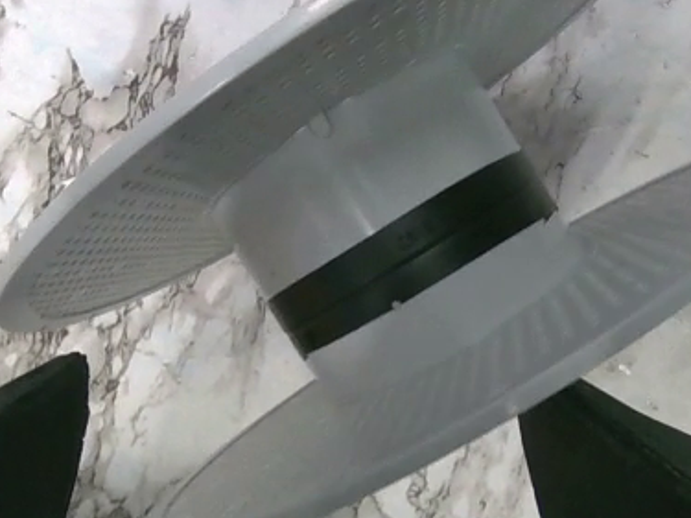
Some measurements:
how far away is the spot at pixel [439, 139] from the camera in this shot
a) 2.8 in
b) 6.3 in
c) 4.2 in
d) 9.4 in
b) 6.3 in
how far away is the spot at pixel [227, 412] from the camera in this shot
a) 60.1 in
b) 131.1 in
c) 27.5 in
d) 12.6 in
d) 12.6 in
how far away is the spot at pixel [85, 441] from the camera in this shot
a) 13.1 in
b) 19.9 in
a) 13.1 in
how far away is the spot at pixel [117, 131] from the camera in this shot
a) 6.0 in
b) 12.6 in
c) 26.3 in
b) 12.6 in
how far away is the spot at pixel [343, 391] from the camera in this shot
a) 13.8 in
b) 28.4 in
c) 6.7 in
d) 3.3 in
c) 6.7 in
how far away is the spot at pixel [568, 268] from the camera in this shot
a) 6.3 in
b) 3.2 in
a) 6.3 in
